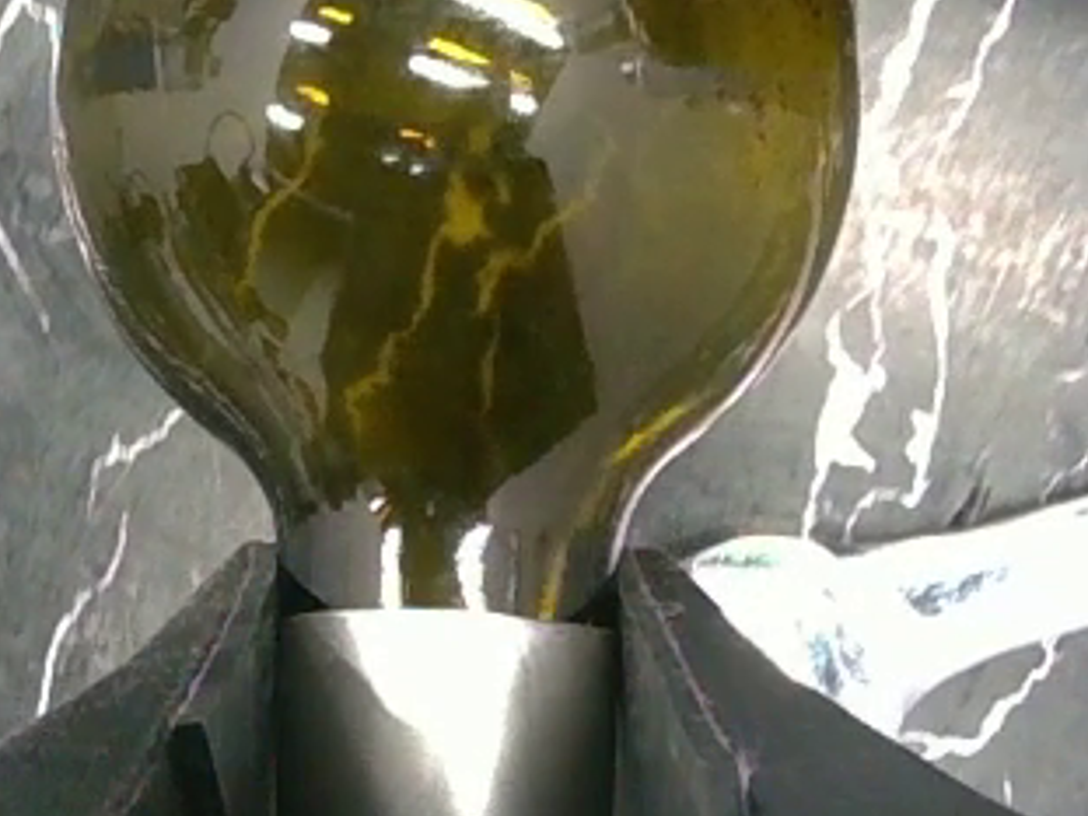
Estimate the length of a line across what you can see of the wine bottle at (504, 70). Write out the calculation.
True size ≈ 6.7 cm
Edge pixels: (61, 70), (855, 70)
Size in the image = 855 − 61 = 794 px
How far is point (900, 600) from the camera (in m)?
0.230
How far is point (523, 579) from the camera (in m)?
0.124
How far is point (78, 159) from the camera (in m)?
0.128
